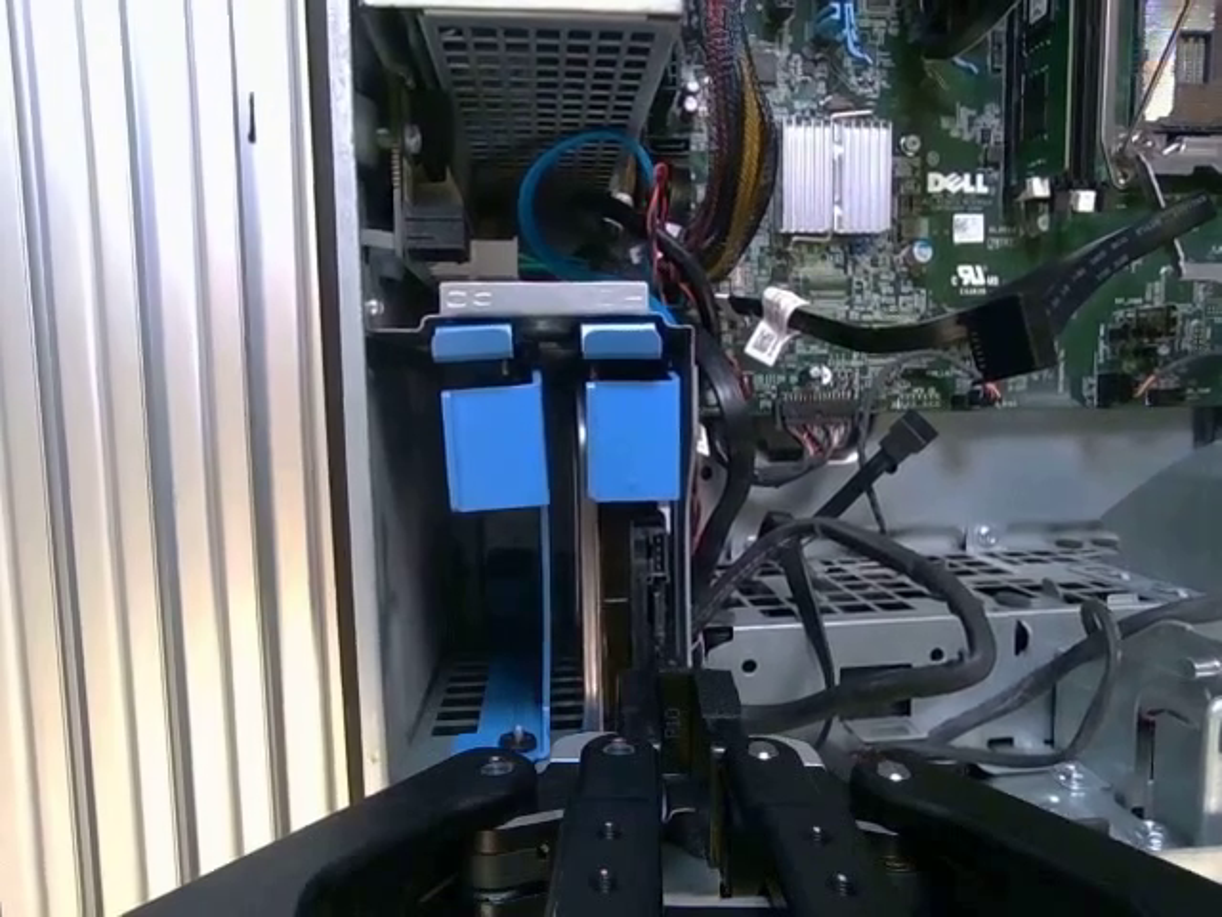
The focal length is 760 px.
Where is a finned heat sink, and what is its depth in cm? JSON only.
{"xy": [835, 170], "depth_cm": 28.9}
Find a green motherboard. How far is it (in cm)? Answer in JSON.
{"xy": [957, 247], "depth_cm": 30.5}
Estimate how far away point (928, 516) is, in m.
0.33
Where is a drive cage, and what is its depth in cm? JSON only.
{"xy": [497, 449], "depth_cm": 16.0}
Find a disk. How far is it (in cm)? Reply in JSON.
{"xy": [631, 436], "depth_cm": 16.3}
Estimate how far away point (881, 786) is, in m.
0.11
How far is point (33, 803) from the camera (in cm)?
30.6
